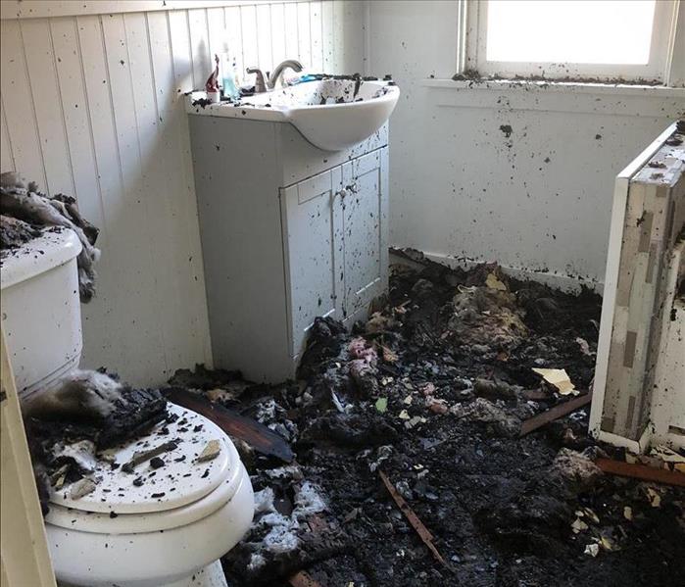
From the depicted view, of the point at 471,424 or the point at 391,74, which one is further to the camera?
the point at 391,74

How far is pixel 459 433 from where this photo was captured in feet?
7.60

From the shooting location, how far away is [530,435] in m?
2.29

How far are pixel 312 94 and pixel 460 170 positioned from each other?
2.81ft

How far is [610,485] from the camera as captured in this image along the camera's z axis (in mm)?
2062

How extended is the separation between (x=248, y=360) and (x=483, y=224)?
130 cm

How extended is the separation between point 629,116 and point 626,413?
4.15ft

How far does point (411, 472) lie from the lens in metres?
2.14

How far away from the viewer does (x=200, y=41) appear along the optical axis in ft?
7.70

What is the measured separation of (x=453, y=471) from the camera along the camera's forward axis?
2148 mm

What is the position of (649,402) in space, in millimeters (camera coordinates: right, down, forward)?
(905, 321, 2178)

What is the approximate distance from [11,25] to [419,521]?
1.52 metres

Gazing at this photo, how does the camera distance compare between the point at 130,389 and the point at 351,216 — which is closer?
the point at 130,389

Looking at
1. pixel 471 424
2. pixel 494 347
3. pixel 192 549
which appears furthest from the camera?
pixel 494 347

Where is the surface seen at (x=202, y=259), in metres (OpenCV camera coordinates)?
(-0.48, -0.12, 2.54)

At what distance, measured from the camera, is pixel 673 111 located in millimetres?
2734

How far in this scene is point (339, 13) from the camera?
3.08 m

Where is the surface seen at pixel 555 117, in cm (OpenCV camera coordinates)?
(85, -71, 297)

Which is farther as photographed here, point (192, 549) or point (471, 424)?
point (471, 424)

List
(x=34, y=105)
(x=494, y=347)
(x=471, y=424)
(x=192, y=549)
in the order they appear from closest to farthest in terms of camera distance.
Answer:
(x=192, y=549) < (x=34, y=105) < (x=471, y=424) < (x=494, y=347)

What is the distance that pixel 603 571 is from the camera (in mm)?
1799

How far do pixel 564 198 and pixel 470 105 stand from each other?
1.83 ft

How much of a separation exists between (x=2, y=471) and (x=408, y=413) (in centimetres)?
148
